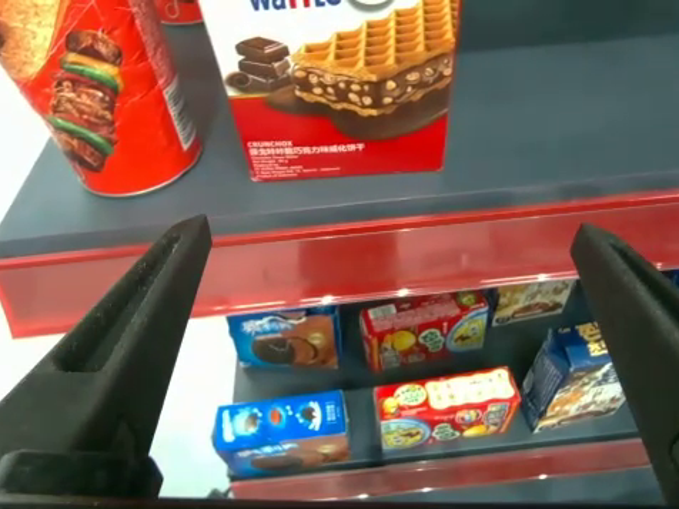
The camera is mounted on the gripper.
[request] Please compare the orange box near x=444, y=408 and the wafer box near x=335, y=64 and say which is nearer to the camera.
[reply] The wafer box
